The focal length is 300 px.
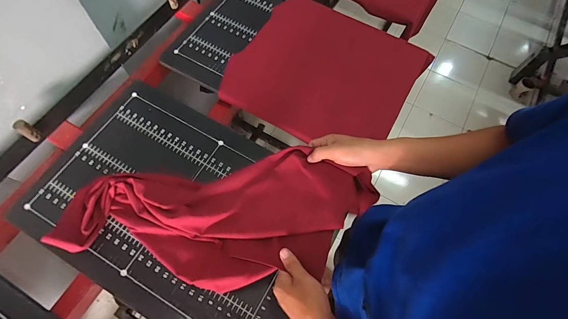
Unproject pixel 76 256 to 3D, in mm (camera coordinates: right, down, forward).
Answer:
(-398, 186, 579)

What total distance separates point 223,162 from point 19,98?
46.1 centimetres

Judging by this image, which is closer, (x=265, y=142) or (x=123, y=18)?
(x=123, y=18)

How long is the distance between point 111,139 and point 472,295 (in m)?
0.720

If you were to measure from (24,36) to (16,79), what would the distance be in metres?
0.091

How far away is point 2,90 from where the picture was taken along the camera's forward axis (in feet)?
2.058

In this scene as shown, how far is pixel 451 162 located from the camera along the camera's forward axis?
0.463m

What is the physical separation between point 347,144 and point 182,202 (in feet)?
1.149

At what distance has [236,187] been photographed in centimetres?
60.1

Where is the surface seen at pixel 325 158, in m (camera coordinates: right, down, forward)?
(0.068, -0.001, 0.503)

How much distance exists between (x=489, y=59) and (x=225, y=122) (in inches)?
80.57

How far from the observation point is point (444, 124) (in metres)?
1.746

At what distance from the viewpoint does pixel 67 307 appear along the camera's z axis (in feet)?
1.930

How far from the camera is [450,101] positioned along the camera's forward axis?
1991 millimetres

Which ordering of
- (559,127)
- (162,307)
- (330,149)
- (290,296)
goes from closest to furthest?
(559,127)
(290,296)
(330,149)
(162,307)

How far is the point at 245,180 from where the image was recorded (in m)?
0.600

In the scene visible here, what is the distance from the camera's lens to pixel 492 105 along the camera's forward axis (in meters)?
1.968

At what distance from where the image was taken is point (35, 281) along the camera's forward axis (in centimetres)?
105.3

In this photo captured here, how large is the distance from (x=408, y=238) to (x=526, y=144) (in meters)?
0.162

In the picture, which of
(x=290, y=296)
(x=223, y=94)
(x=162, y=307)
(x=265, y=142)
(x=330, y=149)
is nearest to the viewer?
(x=290, y=296)

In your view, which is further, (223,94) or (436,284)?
(223,94)

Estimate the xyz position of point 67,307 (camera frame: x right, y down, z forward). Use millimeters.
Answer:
(-421, 287, 588)
